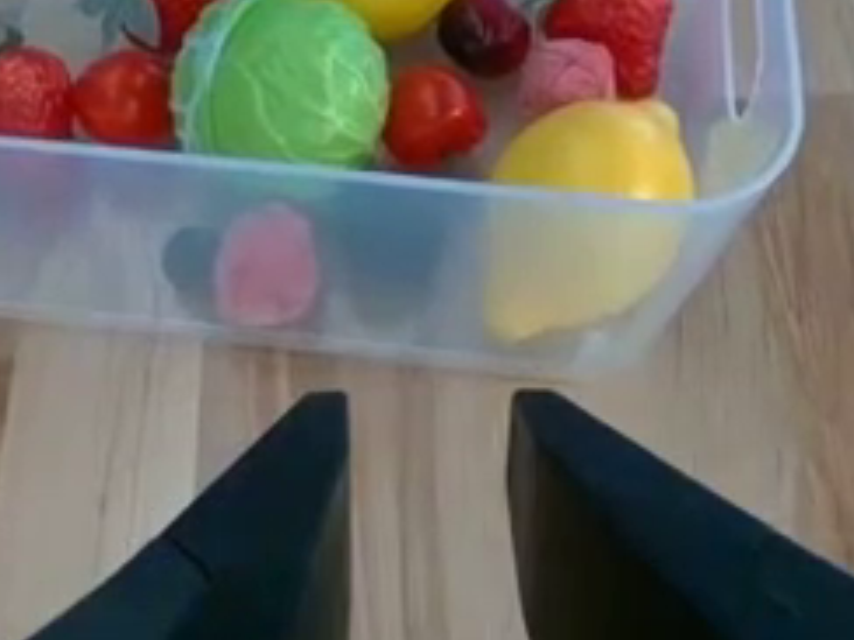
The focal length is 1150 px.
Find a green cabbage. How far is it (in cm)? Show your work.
Pixel: (285, 75)
Endpoints: (176, 62), (389, 85)
Size in the image = √((389 − 176)² + (85 − 62)²) = 214 px
Actual size ≈ 4.9 cm
Depth = focal length × actual size / size in the image = 1150 × 4.9 / 214 = 26.3 cm
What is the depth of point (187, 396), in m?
0.261
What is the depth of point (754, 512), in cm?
24.1
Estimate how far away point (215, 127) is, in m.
0.253
